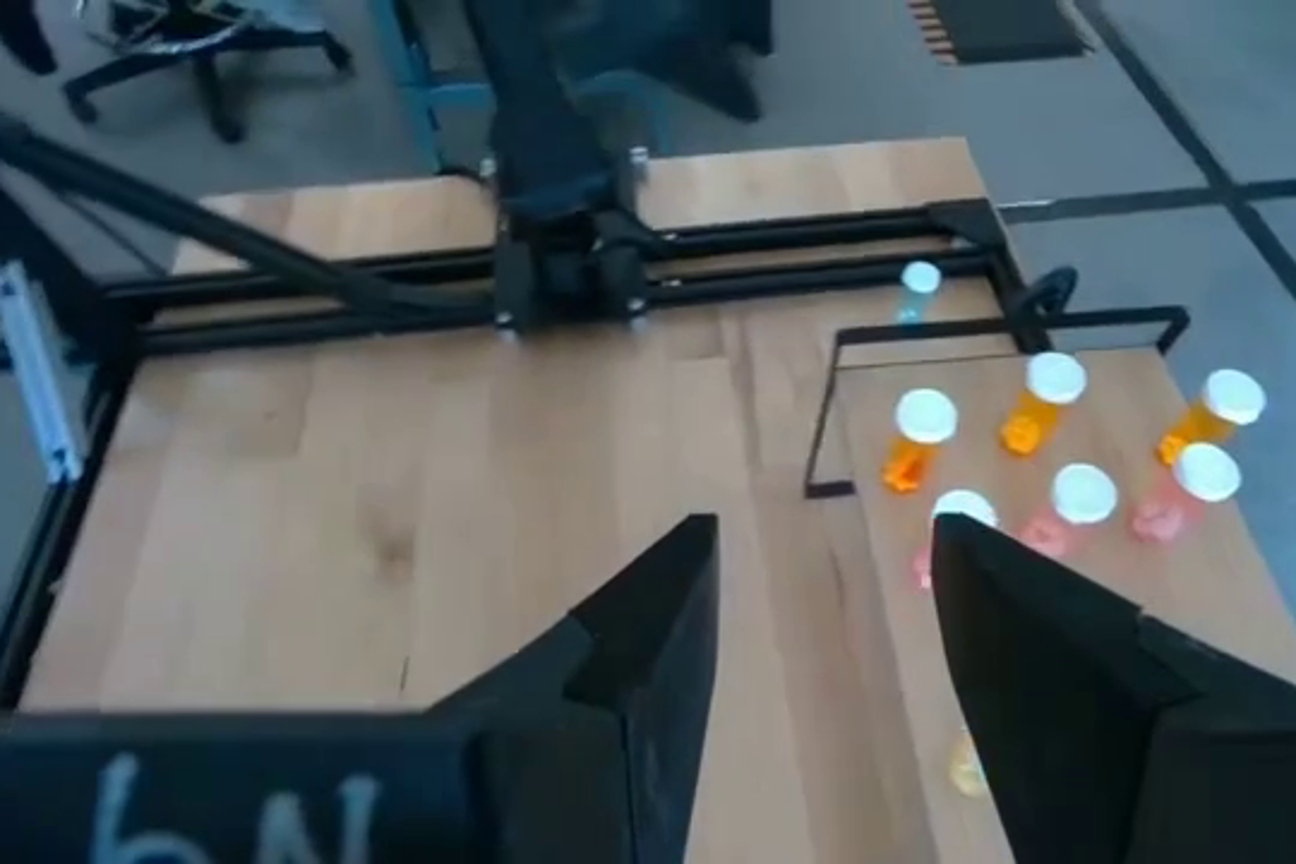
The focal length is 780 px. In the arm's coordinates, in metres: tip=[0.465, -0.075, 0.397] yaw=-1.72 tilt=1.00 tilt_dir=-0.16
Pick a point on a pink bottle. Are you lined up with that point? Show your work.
Pink bottle: at (1198, 483)
Spot straight below the gripper: below the picture
Error right in the picture ≈ 0.195 m
Error up in the picture ≈ 0.135 m
Picture right, in the arm's axes = (cos(yaw), sin(yaw)) = (cos(-1.72), sin(-1.72)) = (-0.149, -0.989)
Picture up, in the arm's axes = (-sin(yaw), cos(yaw)) = (0.989, -0.149)
Move = error right × picture right + error up × picture up = 0.195 × (-0.149, -0.989) + 0.135 × (0.989, -0.149) = (0.104, -0.213) m
New position = tip + move = (0.465, -0.075) + (0.104, -0.213) = (0.569, -0.288) m
Distance to move = √(0.104² + (-0.213)²) = 0.237 m
Lined up (within 0.02 m)? 0.237 ≥ 0.02, so no
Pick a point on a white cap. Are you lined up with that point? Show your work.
White cap: at (1081, 483)
Spot straight below the gripper: below the picture
Error right in the picture ≈ 0.140 m
Error up in the picture ≈ 0.133 m
Picture right, in the arm's axes = (cos(yaw), sin(yaw)) = (cos(-1.72), sin(-1.72)) = (-0.149, -0.989)
Picture up, in the arm's axes = (-sin(yaw), cos(yaw)) = (0.989, -0.149)
Move = error right × picture right + error up × picture up = 0.140 × (-0.149, -0.989) + 0.133 × (0.989, -0.149) = (0.111, -0.158) m
New position = tip + move = (0.465, -0.075) + (0.111, -0.158) = (0.576, -0.233) m
Distance to move = √(0.111² + (-0.158)²) = 0.193 m
Lined up (within 0.02 m)? 0.193 ≥ 0.02, so no
